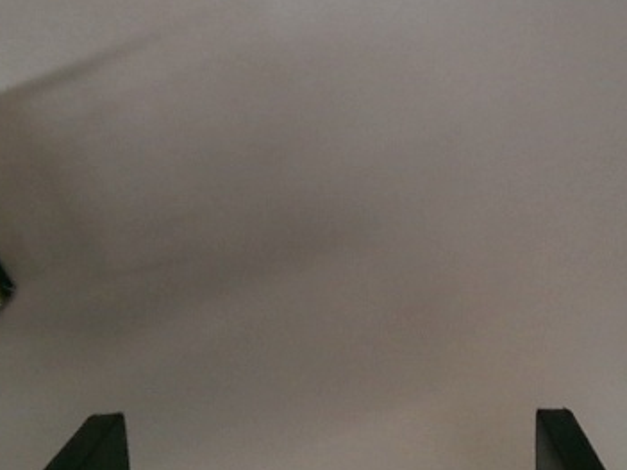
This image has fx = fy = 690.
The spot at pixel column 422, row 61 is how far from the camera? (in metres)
About 0.533 m from the camera.
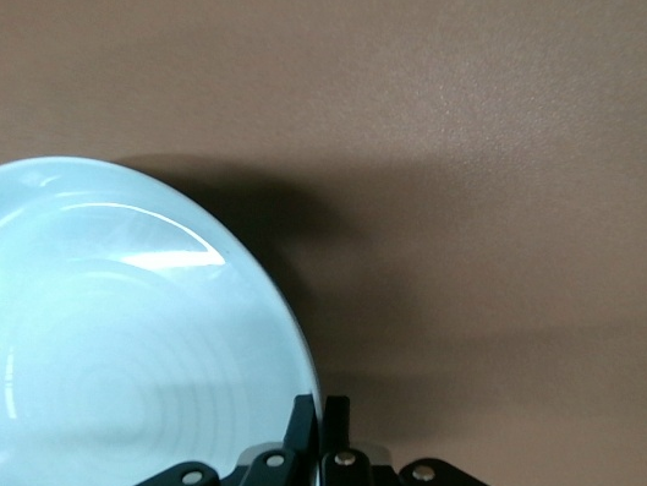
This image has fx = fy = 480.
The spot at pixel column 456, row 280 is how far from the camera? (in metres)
About 0.171 m from the camera.
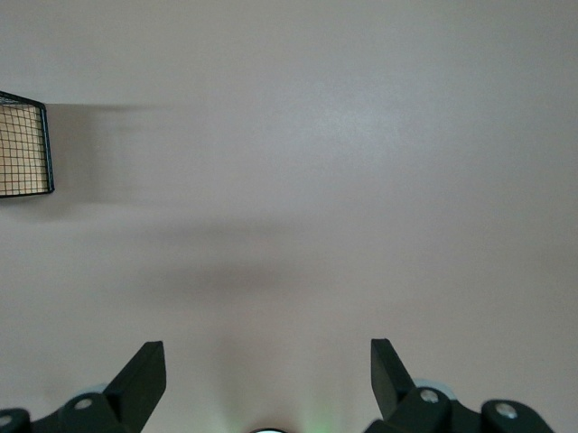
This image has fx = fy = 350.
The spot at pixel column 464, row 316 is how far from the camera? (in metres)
About 0.651 m from the camera.
